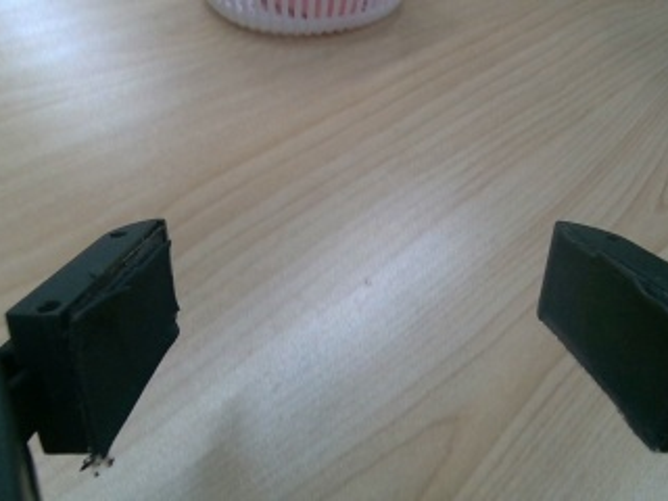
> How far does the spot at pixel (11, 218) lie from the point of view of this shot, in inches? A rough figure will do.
About 7 in.
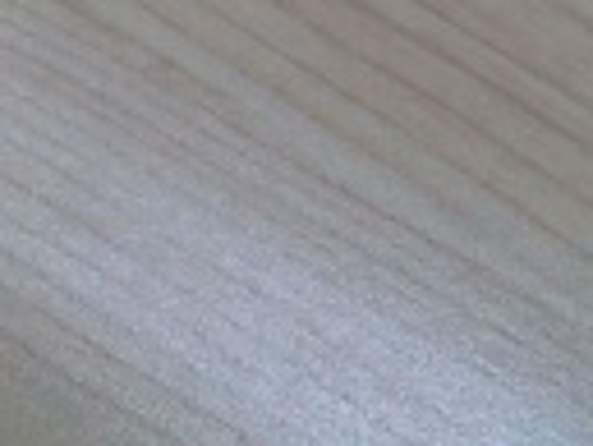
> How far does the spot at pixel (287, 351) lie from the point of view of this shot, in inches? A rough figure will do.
About 4 in.
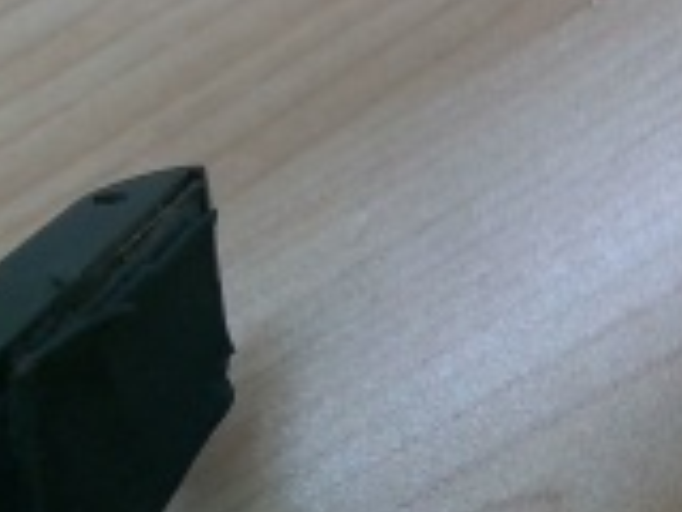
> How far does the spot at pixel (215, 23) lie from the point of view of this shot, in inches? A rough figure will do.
About 5 in.
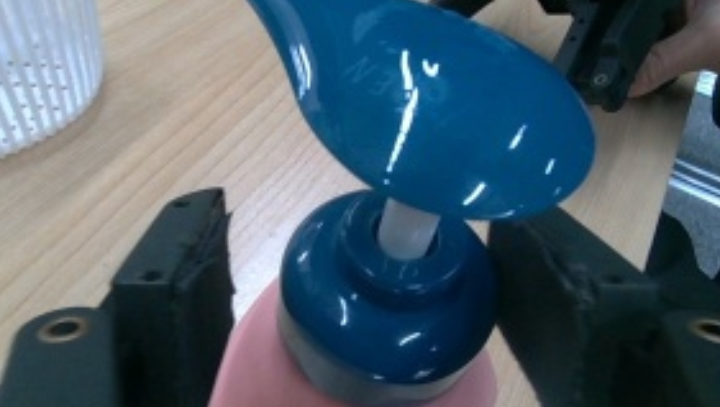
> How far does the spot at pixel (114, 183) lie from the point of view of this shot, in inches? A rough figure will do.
About 10 in.
